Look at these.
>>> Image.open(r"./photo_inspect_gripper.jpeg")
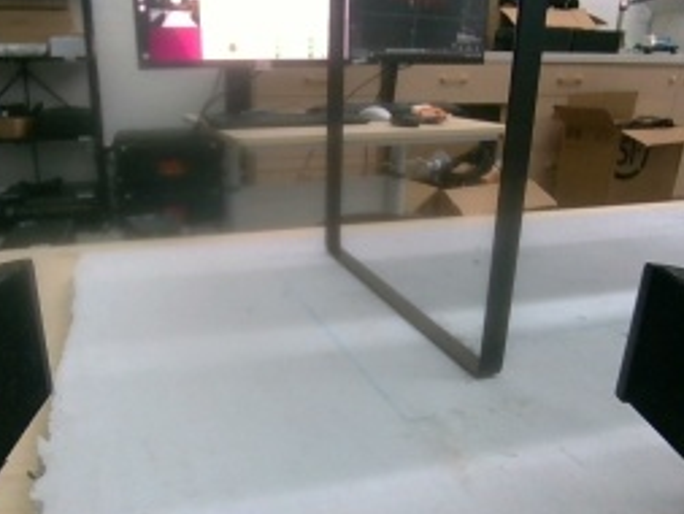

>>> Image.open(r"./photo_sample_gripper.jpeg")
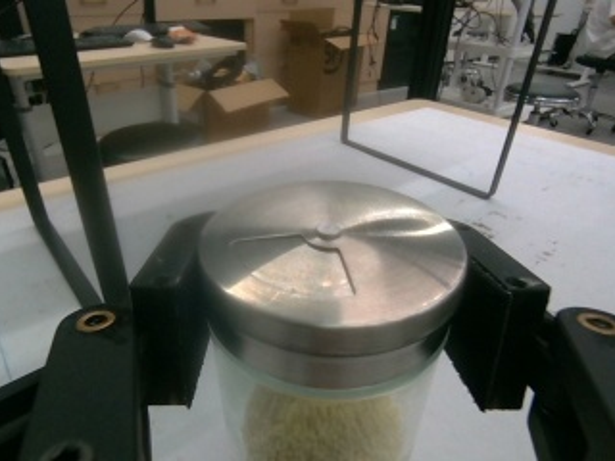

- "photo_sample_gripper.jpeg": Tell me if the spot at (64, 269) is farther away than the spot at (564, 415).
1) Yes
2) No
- 1)
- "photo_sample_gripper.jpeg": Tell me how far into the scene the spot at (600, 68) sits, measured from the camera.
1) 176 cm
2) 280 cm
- 2)
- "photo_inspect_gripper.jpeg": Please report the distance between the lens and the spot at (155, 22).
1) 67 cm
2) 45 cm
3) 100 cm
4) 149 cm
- 4)
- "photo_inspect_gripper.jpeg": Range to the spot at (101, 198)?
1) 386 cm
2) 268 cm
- 2)
